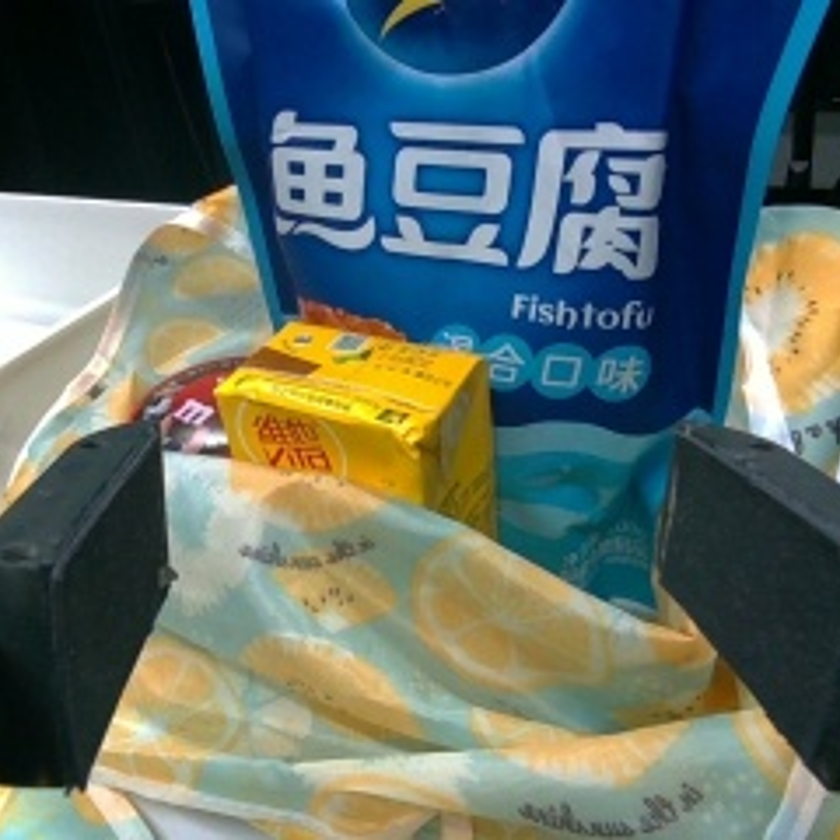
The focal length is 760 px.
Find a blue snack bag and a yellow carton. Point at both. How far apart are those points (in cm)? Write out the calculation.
Blue snack bag: at (498, 194), depth: about 19.7 cm
Yellow carton: at (365, 421), depth: about 18.2 cm
Difference in the image plane: about 6.9 cm
Depth difference = 19.7 - 18.2 = 1.5 cm
Straight-line distance = sqrt(difference in the image plane^2 + depth difference^2) = sqrt(6.9^2 + 1.5^2) = 7.1 cm
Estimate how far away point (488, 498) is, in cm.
21.9
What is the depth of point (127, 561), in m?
0.084
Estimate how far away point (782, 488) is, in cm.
8.1
